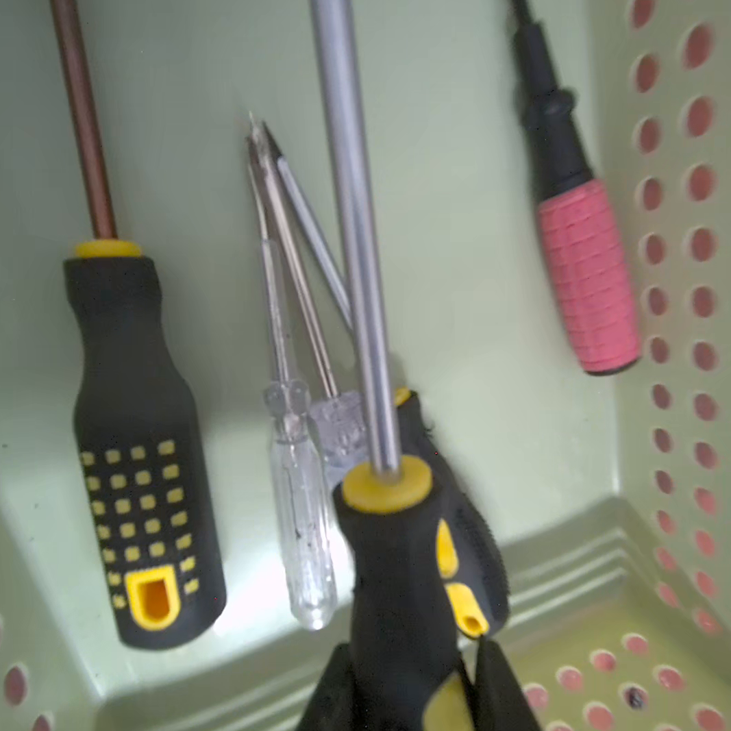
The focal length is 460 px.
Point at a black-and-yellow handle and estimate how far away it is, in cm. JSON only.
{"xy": [135, 410], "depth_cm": 11.0}
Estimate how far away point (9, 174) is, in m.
0.109
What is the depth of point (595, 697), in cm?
16.0
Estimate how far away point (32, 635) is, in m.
0.124
